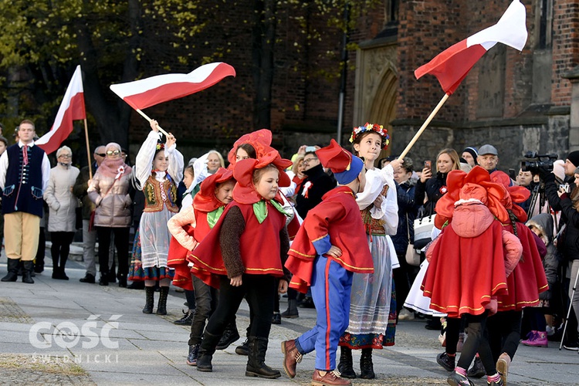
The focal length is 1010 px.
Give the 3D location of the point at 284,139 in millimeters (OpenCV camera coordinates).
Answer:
(-145, -1554, 29359)

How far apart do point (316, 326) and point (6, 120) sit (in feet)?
69.5

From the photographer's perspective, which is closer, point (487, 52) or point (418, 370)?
point (418, 370)

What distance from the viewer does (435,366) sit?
28.6ft

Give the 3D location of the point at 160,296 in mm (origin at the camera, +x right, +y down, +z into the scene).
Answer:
(-1464, 1176, 11477)

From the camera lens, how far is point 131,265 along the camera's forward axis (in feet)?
39.2

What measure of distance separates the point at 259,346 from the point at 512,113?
14855mm

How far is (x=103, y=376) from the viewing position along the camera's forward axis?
22.6 ft

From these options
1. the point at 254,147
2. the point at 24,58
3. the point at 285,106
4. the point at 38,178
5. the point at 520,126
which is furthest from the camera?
the point at 285,106

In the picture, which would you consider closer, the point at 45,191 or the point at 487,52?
the point at 45,191

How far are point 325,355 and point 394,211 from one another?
4.85 ft

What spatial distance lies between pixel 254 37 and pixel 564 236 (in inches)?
639

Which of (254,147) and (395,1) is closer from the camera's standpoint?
(254,147)

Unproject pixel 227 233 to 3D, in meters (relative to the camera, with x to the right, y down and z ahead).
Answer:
(-0.46, 0.30, 7.45)

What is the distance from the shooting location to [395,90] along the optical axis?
26250 millimetres

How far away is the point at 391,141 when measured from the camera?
2489 cm

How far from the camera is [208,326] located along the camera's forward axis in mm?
7664

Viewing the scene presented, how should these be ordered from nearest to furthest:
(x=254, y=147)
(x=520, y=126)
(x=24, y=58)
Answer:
1. (x=254, y=147)
2. (x=520, y=126)
3. (x=24, y=58)

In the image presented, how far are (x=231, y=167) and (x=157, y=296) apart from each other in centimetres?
625

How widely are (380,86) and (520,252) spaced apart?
19070mm

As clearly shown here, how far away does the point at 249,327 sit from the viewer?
803 cm

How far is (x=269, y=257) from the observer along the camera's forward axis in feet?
24.7

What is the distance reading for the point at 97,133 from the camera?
29078mm
